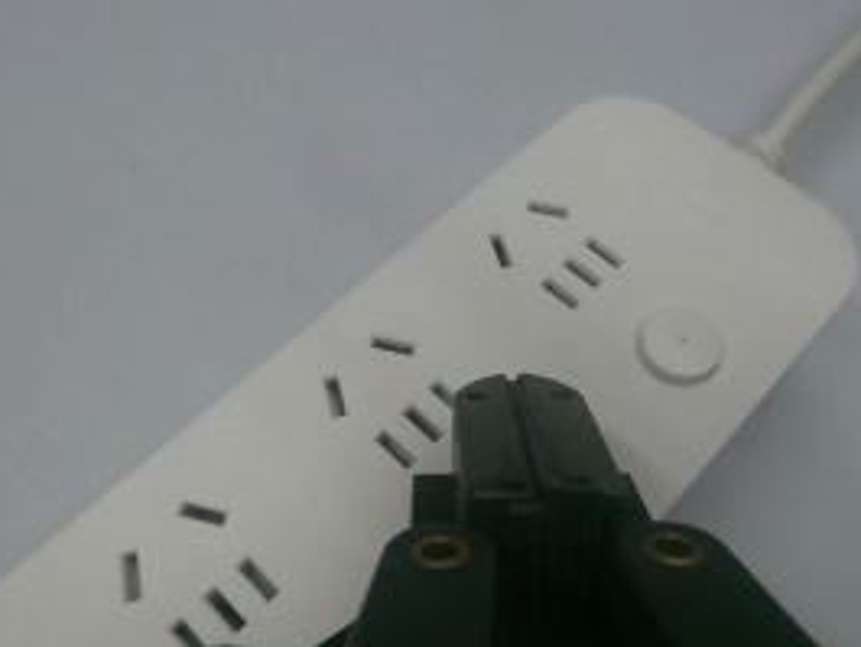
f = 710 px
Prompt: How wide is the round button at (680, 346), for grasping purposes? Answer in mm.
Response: 15

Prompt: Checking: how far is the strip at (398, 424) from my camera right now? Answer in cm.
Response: 11.8

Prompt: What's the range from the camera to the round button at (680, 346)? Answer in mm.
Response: 123

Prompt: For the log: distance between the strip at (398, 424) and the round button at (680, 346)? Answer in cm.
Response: 5.1

